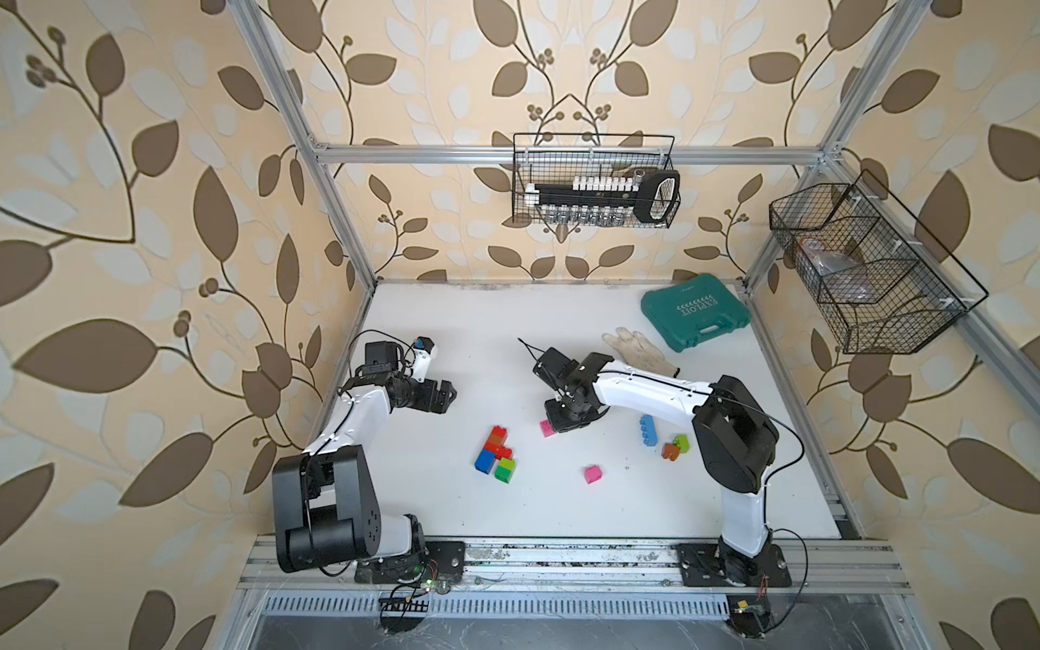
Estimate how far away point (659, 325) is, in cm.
107.9
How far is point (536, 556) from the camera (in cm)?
76.8
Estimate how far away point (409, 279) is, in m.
1.272
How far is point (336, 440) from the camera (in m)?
0.487
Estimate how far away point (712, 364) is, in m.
1.046
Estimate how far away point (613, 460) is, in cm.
88.9
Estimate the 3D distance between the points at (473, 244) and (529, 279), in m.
0.212
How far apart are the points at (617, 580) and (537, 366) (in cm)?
42.6
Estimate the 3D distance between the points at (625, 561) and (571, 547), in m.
0.105
